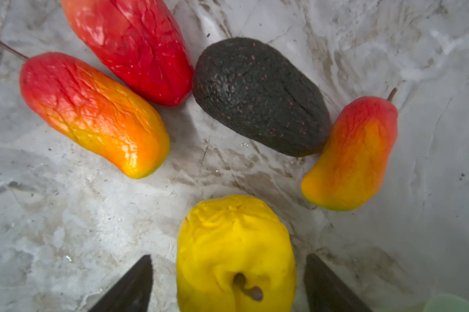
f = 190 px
Q: Where should a text box go to avoid covering the red-orange elongated fruit at 82,102, left or right?
A: right
Q: In standard pixel coordinates, does the red-orange elongated fruit at 82,102 have a larger x-coordinate than the dark oval fruit at 253,91?
A: no
